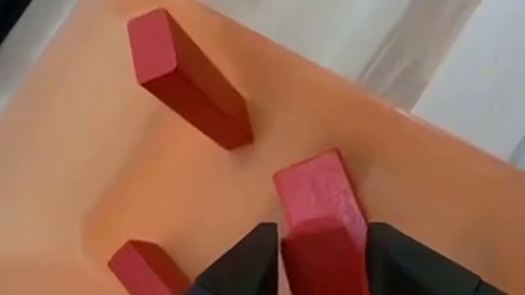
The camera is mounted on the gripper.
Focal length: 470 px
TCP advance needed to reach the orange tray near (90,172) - 12.3 cm
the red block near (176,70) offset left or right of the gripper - Left by 4.2 cm
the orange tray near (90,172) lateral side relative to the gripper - Left
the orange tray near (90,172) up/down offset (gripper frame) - Down by 2.7 cm
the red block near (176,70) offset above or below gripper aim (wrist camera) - Up by 3.4 cm
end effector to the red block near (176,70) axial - 5.2 cm
